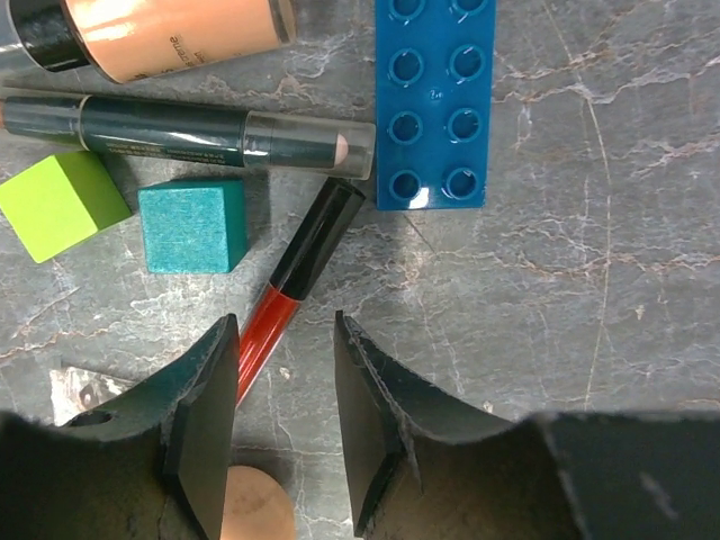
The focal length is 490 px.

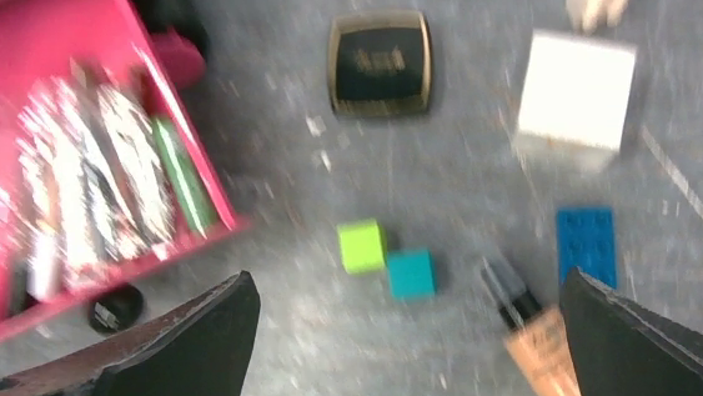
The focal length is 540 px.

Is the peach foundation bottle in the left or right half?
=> right
